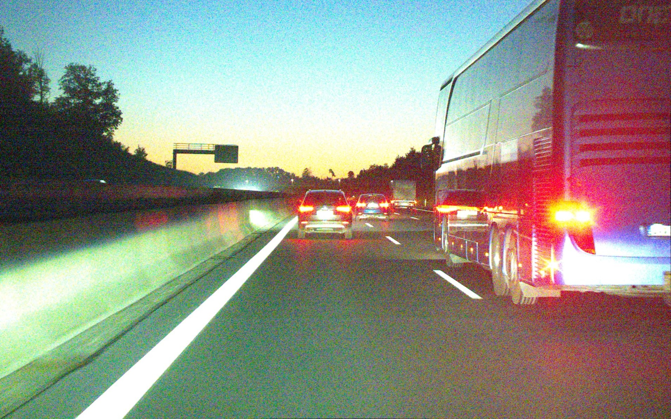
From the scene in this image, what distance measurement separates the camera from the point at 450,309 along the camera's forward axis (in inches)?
602

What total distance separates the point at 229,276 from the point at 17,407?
12.1 meters

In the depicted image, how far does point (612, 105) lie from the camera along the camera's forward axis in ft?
38.8

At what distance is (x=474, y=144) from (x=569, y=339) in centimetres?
930

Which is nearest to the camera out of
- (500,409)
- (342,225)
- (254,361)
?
(500,409)

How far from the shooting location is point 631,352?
37.3 ft

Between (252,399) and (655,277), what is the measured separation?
16.4 feet

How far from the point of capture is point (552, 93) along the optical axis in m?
14.0

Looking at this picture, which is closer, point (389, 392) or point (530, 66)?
point (389, 392)

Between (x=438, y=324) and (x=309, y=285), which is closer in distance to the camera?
(x=438, y=324)

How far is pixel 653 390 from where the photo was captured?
30.1ft

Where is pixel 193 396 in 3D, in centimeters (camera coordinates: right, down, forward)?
(-101, 137, 868)

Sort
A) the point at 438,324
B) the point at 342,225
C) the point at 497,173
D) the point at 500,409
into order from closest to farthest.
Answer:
1. the point at 500,409
2. the point at 438,324
3. the point at 497,173
4. the point at 342,225

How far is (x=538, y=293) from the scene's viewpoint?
1505 cm

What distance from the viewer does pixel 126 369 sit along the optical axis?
9971 mm

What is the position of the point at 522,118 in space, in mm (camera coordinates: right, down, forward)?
(2574, -1166, 16261)

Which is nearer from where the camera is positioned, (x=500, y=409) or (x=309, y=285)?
(x=500, y=409)

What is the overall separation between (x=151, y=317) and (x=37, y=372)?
4297 millimetres

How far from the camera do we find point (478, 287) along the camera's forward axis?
18772mm

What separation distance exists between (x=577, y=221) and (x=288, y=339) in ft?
10.7

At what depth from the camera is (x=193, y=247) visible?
77.0 feet

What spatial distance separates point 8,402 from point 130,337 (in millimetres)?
3622

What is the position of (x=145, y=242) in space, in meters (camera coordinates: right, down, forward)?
(-2.79, 0.55, 17.81)
